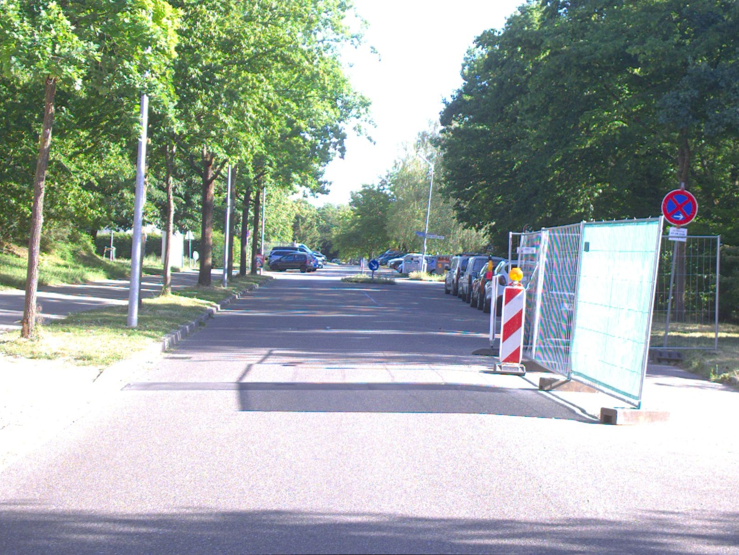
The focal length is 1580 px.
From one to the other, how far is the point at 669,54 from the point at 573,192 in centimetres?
1561

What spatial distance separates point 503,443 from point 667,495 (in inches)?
103

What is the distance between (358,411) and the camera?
15.6 m

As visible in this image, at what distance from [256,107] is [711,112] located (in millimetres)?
12211

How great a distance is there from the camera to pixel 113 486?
1060cm

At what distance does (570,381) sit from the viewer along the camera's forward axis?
18584 millimetres

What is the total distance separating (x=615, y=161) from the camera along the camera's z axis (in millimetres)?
46870

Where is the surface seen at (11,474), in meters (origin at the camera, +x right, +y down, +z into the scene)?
(-2.52, 1.38, 11.14)

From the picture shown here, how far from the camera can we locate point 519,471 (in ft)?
37.7

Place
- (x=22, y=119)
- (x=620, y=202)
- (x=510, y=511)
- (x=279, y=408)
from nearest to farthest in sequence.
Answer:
1. (x=510, y=511)
2. (x=279, y=408)
3. (x=22, y=119)
4. (x=620, y=202)

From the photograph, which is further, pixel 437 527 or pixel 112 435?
pixel 112 435

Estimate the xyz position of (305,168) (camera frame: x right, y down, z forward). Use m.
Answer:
(-3.16, -5.41, 78.75)

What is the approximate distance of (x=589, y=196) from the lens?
48.3 m

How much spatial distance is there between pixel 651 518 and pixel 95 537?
3.36m

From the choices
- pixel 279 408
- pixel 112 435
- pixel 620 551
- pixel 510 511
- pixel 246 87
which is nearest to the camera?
pixel 620 551

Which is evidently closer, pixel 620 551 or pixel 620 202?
pixel 620 551

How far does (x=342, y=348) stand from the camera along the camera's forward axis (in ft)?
86.2

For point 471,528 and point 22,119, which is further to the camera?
point 22,119

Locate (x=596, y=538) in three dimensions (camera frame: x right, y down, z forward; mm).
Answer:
(1262, 1439, 8820)

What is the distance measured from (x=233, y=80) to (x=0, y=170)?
9.19m

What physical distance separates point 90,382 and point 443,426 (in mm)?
5386

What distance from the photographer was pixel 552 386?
19.3 metres

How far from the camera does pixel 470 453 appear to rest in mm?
12477
